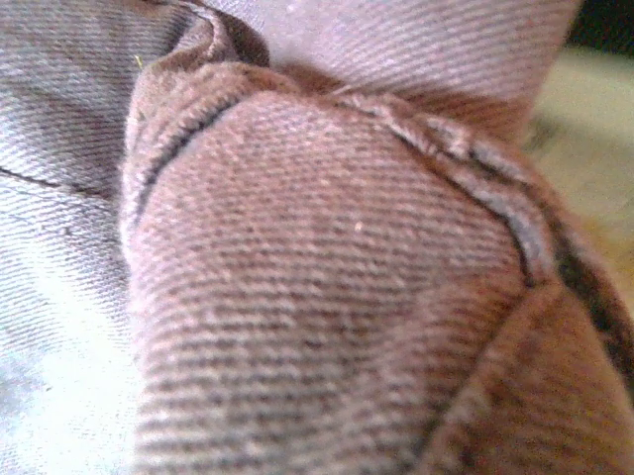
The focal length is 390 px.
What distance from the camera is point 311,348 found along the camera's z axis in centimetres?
5.9

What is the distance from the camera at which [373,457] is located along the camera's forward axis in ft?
0.164

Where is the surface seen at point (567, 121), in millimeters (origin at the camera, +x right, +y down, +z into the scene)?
(126, -61, 193)

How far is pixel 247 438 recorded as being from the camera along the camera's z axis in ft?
0.177

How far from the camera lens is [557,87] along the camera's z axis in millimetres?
195

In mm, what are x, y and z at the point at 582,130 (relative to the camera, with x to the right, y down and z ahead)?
(132, -56, 191)

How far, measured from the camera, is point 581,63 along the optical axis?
19.3 cm

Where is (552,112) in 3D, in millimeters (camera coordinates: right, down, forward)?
(120, -66, 195)

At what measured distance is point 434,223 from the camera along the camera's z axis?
6.8 cm

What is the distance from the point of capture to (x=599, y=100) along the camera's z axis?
0.189 m

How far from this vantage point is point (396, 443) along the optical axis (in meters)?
0.053

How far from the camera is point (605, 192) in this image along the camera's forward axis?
186 mm
